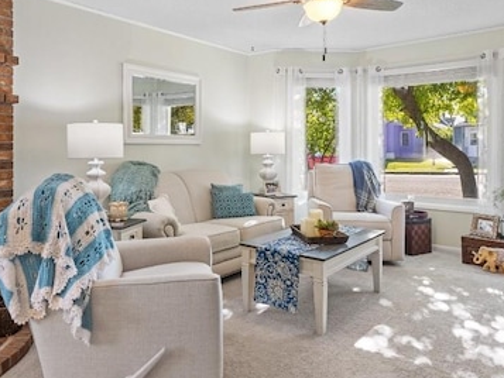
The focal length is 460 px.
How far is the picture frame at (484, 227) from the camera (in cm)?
472.3
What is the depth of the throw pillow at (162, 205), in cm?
389.3
